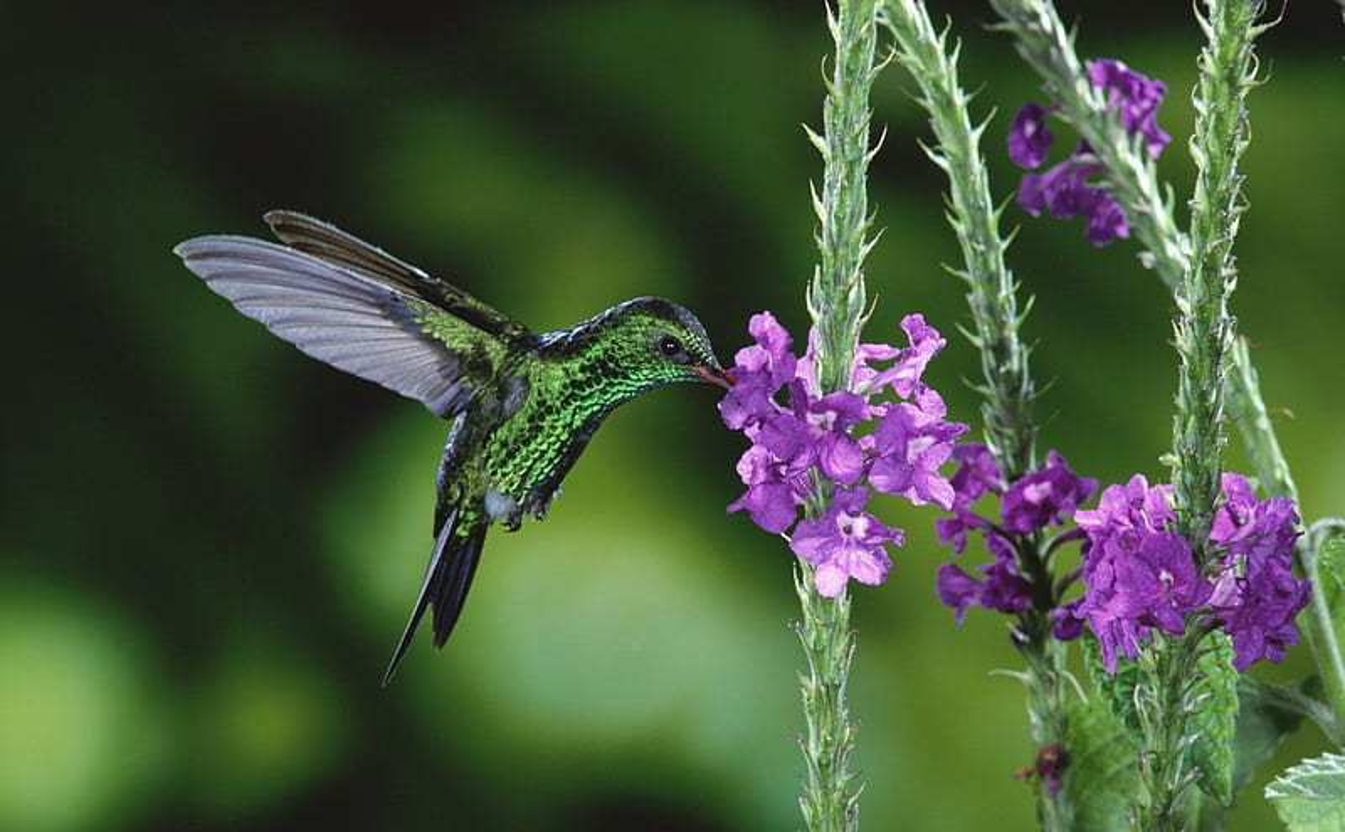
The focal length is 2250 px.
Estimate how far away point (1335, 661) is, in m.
0.336
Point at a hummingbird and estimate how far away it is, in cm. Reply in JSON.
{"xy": [456, 372], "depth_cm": 30.8}
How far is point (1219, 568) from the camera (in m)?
0.294
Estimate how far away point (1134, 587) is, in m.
0.288
